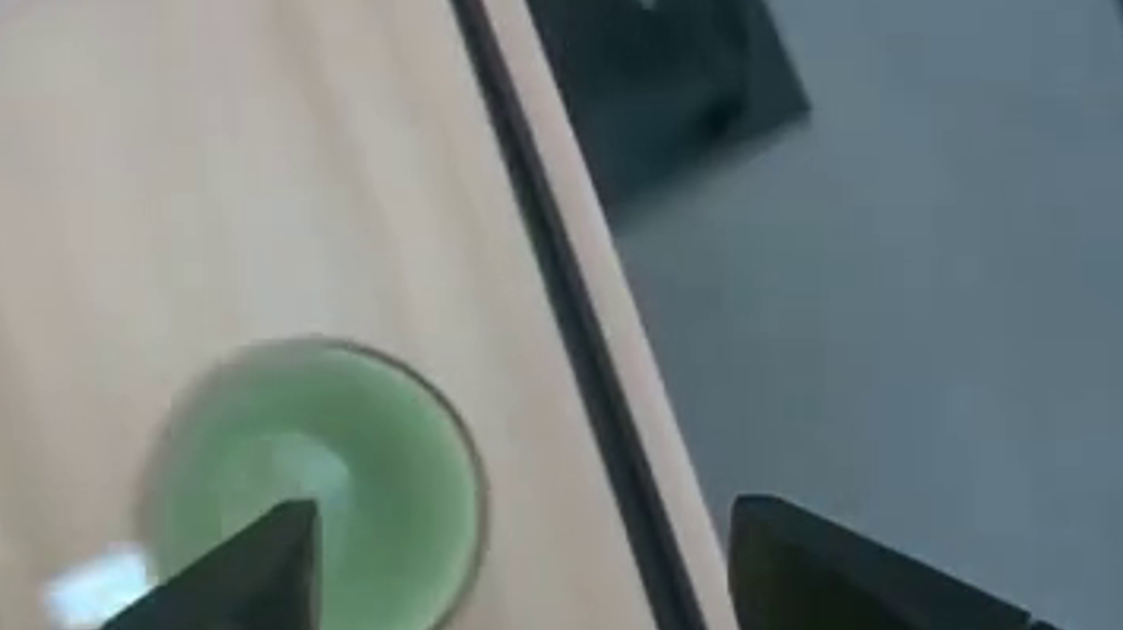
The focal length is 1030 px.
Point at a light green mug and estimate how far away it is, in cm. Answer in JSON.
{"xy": [314, 419], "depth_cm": 27.7}
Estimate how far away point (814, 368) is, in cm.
137.5
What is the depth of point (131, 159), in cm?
37.0
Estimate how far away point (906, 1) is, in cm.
147.6
